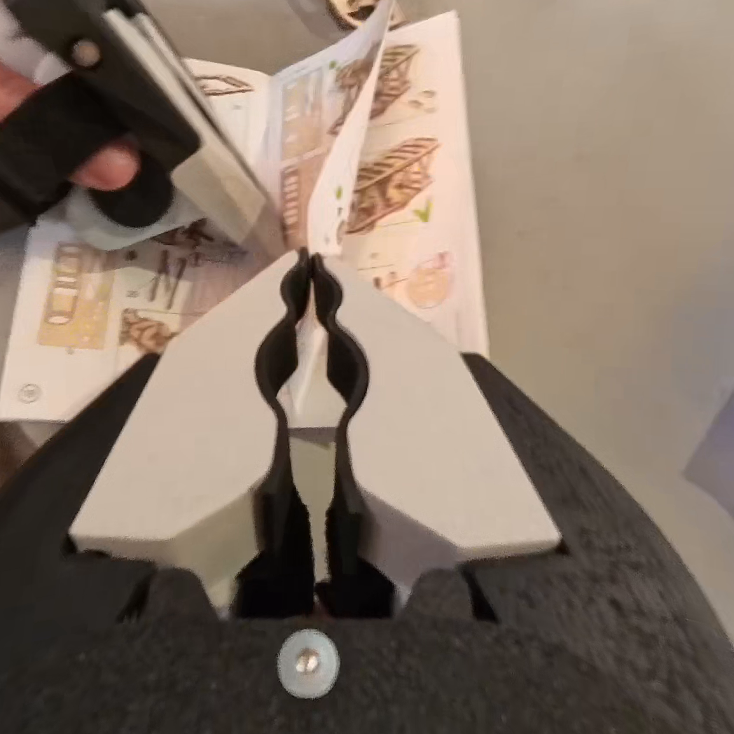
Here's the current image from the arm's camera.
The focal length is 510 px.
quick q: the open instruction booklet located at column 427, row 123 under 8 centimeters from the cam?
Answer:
no
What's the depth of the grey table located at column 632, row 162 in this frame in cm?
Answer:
30.3 centimeters
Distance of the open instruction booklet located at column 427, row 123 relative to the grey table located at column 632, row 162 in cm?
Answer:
17.2 centimeters
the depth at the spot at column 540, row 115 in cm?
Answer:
28.5 centimeters
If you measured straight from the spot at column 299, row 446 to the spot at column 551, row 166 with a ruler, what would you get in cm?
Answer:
20.5 centimeters
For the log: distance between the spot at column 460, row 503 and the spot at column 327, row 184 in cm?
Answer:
11.6 centimeters
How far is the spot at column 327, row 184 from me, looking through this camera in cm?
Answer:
15.7 centimeters
